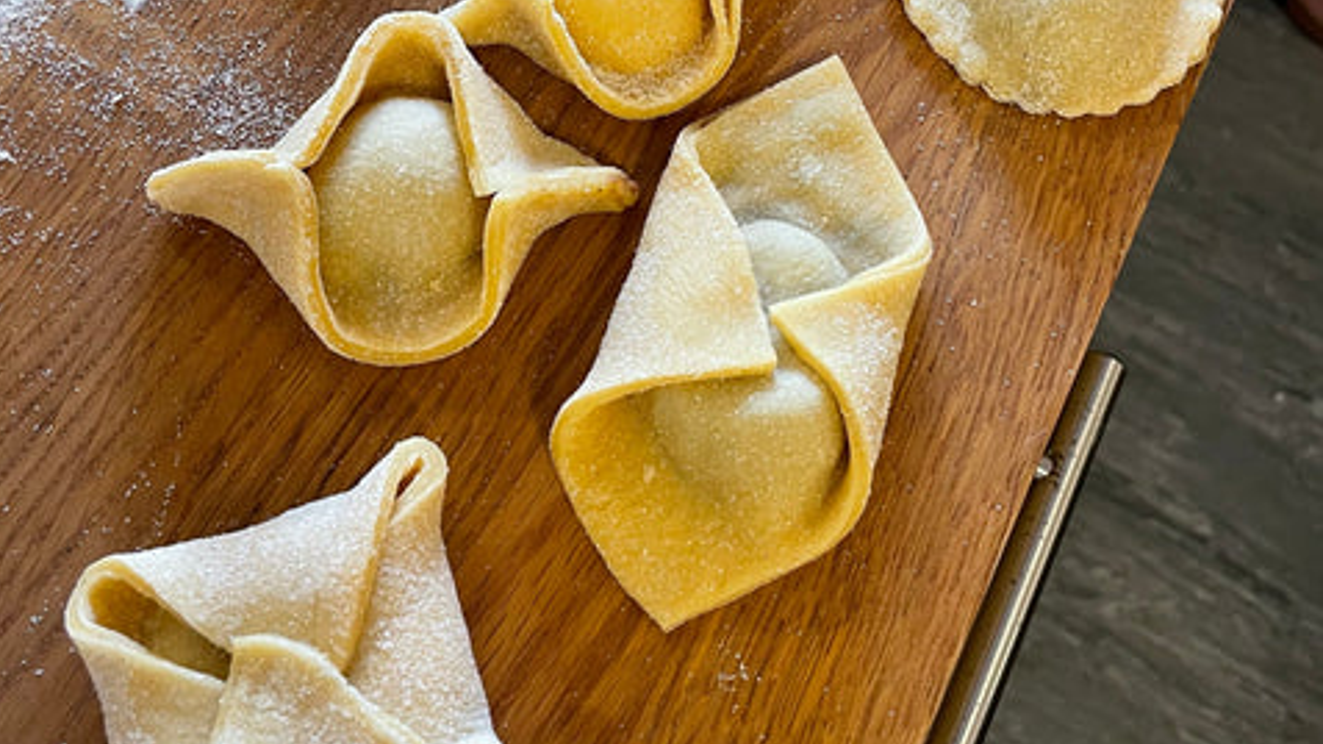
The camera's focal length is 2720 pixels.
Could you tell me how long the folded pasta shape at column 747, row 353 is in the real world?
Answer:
Approx. 4.0 in
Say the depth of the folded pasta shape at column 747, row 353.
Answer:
Approx. 18.5 in
